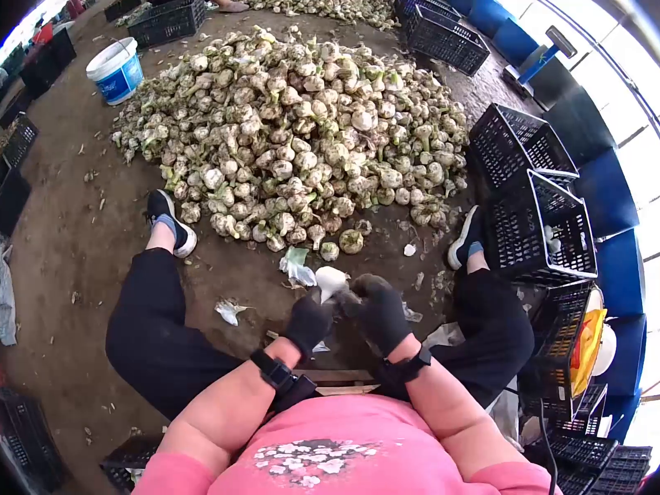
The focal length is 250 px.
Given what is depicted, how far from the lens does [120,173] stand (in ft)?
2.054

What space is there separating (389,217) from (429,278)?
22.7 centimetres

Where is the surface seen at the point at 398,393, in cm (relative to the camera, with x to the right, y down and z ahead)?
(11.2, 23.8, 35.5)

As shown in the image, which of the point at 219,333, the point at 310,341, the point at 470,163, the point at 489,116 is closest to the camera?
the point at 310,341

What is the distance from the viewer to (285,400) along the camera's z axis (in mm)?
321

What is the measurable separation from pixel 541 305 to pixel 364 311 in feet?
2.702

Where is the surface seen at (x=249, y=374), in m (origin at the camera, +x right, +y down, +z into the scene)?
(-0.109, 0.171, 0.301)

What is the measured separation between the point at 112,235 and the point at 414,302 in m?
0.990

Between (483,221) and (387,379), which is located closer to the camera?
(387,379)

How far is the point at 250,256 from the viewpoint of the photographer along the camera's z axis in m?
0.660

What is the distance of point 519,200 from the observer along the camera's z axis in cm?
61.2

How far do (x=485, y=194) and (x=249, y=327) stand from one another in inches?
34.37

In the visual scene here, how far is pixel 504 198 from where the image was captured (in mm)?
677

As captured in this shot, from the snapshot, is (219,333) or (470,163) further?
(470,163)

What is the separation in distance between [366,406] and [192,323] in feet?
1.719

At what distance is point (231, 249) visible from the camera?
0.656 meters

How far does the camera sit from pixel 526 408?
0.542m

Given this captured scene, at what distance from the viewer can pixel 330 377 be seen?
0.584 meters

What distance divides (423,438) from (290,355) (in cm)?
21.4

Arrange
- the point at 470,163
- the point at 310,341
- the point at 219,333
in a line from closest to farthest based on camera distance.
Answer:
the point at 310,341
the point at 219,333
the point at 470,163

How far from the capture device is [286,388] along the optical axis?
12.86 inches

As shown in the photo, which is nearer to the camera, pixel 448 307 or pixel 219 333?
pixel 219 333

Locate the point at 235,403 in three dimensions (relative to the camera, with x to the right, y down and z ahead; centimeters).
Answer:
(-12.2, 19.8, 26.4)
